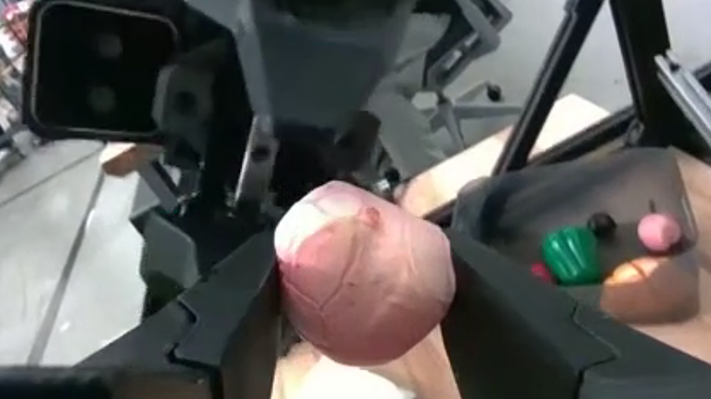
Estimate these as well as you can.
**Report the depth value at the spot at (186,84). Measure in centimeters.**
17.3 cm

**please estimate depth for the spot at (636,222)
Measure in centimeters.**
54.5 cm

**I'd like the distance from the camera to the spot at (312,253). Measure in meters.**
0.091 m

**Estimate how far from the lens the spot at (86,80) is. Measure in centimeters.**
17.6 cm

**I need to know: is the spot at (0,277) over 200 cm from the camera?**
yes

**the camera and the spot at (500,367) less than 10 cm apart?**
yes

